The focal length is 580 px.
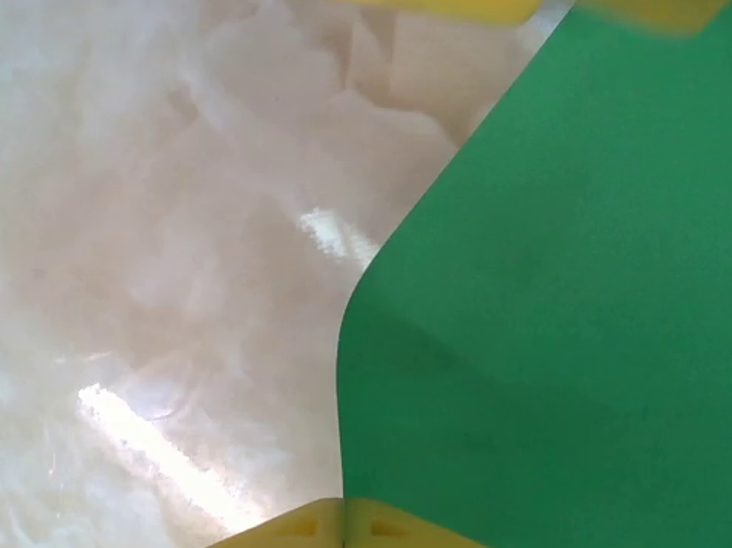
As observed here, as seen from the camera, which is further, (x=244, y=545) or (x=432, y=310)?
(x=432, y=310)

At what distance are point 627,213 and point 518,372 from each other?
0.121 ft

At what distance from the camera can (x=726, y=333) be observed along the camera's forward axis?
0.110m

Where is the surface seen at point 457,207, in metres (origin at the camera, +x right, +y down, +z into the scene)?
(0.018, -0.013, 0.119)

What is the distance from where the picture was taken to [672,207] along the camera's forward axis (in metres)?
0.111

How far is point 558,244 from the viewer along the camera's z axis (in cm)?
11.5

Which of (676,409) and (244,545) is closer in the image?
(244,545)

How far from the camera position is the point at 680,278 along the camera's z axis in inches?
4.37

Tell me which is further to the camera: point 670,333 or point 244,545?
point 670,333

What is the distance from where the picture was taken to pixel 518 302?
4.55 inches

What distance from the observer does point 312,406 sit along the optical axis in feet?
0.403

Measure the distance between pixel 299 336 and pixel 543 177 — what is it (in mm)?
59

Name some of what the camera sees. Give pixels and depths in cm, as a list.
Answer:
- sheet (580, 319): 11.4 cm

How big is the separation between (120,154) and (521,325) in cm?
9.5

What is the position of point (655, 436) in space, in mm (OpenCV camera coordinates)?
(56, 31, 111)

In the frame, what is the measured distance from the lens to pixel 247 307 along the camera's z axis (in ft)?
0.412

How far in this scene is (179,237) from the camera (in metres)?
0.128
